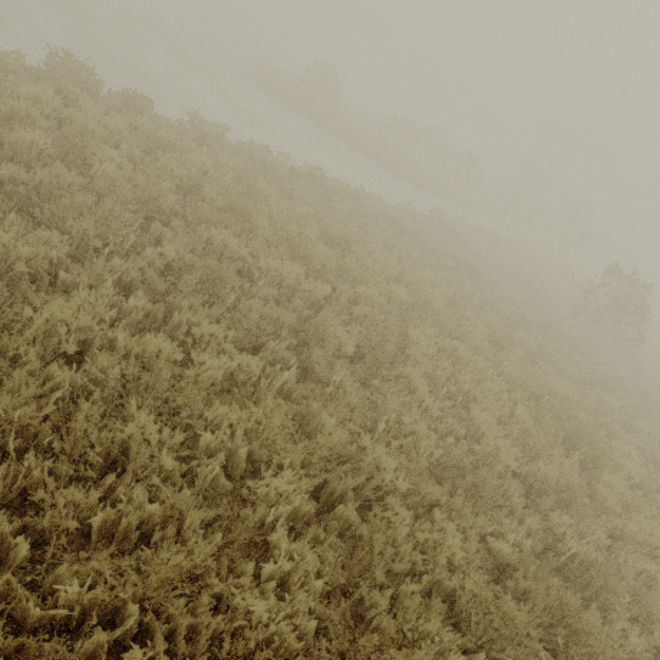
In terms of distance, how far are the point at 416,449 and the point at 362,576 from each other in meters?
1.58

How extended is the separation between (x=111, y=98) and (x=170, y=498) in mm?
9617

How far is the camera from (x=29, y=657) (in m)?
2.80

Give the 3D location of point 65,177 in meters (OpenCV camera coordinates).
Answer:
(-3.26, -1.92, 5.77)

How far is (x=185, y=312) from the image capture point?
540cm

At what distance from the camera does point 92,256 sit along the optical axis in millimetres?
5724

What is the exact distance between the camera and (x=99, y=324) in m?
4.90

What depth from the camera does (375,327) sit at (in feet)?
24.1

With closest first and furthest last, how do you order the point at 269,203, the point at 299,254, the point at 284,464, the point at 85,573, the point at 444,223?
the point at 85,573 < the point at 284,464 < the point at 299,254 < the point at 269,203 < the point at 444,223

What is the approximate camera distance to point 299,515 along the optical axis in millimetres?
4246

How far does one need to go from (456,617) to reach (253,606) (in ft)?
6.65

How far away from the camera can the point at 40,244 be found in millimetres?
4891

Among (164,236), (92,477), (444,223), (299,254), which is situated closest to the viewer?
(92,477)

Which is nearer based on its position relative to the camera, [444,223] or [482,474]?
[482,474]

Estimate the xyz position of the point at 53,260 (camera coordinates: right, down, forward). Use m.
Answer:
(-2.93, -0.77, 5.06)

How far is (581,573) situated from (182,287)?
5.86 m

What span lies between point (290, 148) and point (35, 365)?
49.9 ft

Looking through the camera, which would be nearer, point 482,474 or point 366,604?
point 366,604

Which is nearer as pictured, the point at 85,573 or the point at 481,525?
the point at 85,573

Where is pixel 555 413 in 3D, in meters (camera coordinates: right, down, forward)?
(4.42, 1.60, 8.85)

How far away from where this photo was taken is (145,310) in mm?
5252
